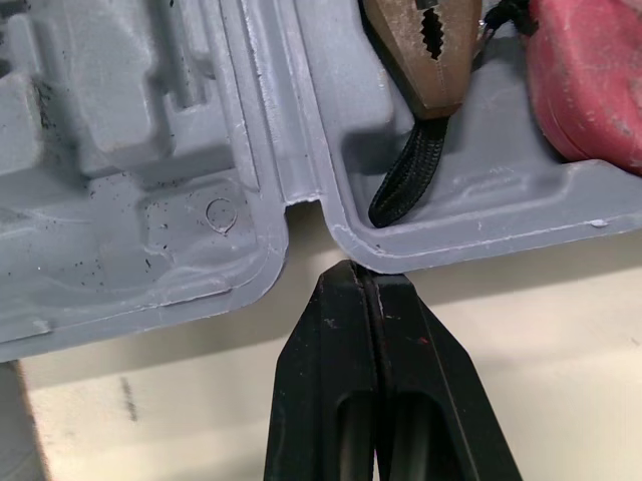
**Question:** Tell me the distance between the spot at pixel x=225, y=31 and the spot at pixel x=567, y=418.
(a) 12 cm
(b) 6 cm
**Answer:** (a)

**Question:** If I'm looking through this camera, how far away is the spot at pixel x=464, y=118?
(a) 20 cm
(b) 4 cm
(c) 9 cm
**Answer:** (c)

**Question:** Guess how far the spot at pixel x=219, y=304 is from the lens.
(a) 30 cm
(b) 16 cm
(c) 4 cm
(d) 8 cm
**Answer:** (d)

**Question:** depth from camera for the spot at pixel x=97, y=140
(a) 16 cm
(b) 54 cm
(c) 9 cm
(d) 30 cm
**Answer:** (c)

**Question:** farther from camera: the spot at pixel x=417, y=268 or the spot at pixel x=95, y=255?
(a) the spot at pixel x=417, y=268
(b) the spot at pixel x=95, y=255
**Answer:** (b)

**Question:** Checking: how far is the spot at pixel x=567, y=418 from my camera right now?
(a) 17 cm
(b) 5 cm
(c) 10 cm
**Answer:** (c)

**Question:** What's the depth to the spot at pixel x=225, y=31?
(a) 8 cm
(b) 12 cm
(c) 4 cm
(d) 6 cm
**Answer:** (a)

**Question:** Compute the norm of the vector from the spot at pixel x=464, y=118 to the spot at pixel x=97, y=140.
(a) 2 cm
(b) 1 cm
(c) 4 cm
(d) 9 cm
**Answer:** (d)

